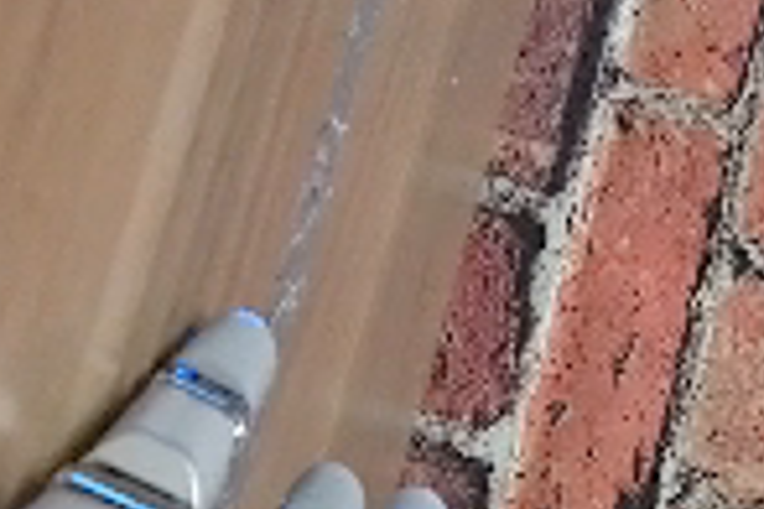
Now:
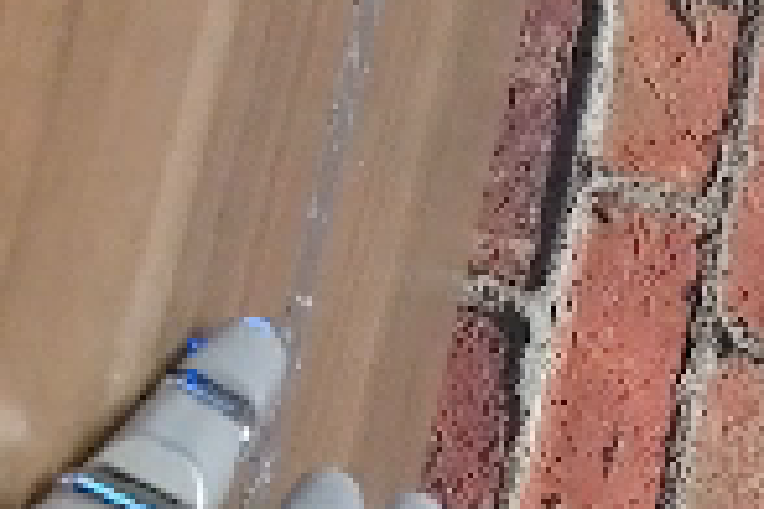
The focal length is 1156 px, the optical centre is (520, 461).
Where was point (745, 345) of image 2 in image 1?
[761, 264]
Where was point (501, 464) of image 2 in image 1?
[510, 368]
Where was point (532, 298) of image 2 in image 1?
[550, 203]
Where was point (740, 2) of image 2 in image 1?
out of view
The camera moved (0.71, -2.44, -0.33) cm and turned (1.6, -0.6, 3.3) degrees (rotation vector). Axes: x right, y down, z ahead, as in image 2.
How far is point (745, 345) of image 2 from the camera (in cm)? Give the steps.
Same point in image 1: (761, 264)
Lens distortion: small, but non-square pixels can throw off triangulation
Depth ≈ 50.8 cm
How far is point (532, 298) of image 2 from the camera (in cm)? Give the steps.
Same point in image 1: (550, 203)
Lens distortion: small, but non-square pixels can throw off triangulation
Depth ≈ 51.2 cm
